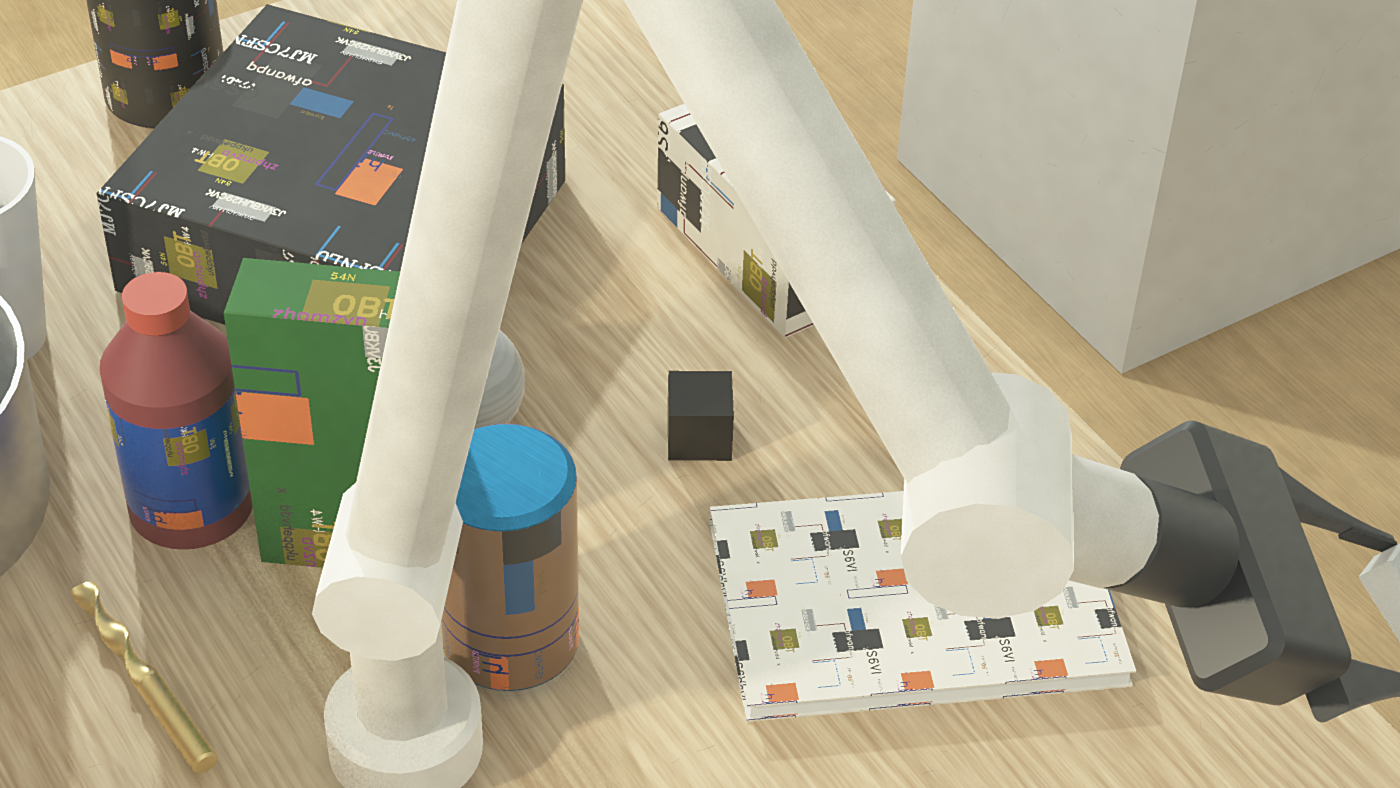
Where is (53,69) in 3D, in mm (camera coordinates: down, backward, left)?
(-395, -3006, 787)

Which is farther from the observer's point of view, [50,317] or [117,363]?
[50,317]

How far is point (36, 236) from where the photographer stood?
129.2 centimetres

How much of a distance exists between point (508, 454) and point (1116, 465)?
1.155 ft

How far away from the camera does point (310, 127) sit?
4.481ft

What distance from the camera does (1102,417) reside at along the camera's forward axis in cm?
262.5

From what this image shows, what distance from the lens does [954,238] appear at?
111.24 inches

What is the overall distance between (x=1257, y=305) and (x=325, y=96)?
1583 millimetres

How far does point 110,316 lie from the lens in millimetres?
1359

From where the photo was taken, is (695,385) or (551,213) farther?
(551,213)

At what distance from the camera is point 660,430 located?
130.7 centimetres

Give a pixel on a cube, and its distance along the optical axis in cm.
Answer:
(700, 415), 126.9 cm

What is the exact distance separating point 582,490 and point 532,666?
136 mm

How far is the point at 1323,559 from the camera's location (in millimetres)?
2489

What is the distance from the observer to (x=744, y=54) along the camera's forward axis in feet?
2.531

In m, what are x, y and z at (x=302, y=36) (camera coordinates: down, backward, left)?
(-0.206, -1.425, 0.229)

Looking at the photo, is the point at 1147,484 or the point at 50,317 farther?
the point at 50,317

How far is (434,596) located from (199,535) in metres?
0.242
